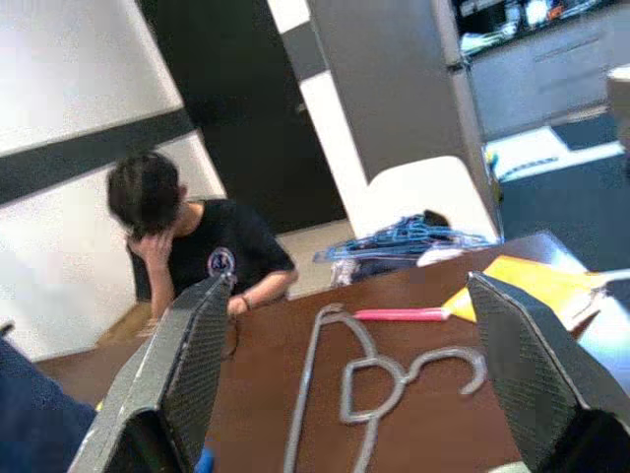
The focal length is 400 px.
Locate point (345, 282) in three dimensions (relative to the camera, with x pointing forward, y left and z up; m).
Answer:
(0.867, -0.073, -0.113)

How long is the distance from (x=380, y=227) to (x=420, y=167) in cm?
17.6

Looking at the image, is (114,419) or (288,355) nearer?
(114,419)

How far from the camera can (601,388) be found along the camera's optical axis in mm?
66

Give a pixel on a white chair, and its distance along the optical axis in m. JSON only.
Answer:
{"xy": [422, 196], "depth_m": 0.957}

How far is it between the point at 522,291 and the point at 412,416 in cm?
33.7

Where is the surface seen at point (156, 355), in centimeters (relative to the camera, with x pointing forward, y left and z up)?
(7.6, 2.9, -2.4)

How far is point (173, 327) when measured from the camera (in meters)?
0.082

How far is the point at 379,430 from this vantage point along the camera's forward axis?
1.256 feet

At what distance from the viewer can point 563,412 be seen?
0.223 ft

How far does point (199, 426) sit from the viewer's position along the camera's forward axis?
0.262 ft

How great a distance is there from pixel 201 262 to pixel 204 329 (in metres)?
1.061

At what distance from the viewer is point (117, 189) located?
0.934 metres

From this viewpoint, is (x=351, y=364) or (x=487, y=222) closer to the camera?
(x=351, y=364)

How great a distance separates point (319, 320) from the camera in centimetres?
59.2

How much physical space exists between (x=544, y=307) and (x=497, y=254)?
1.761 ft

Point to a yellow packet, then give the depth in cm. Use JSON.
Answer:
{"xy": [531, 282], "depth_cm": 48.2}

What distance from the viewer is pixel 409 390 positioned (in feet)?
1.349

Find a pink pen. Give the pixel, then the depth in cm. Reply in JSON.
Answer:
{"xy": [398, 315], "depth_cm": 52.7}

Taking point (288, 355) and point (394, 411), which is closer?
point (394, 411)
